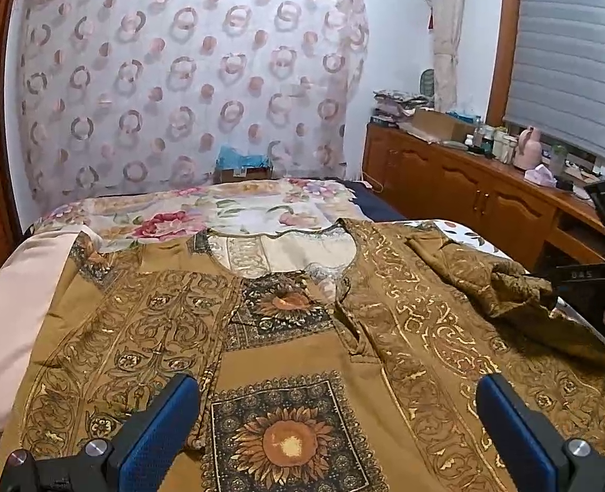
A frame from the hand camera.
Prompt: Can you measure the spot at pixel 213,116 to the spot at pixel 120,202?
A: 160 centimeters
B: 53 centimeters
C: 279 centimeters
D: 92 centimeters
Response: D

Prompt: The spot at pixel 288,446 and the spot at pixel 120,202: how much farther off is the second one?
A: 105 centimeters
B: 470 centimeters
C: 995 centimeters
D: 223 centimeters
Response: A

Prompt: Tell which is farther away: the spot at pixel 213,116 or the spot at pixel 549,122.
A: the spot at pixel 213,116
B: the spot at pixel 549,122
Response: A

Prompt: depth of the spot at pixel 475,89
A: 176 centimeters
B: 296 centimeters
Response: A

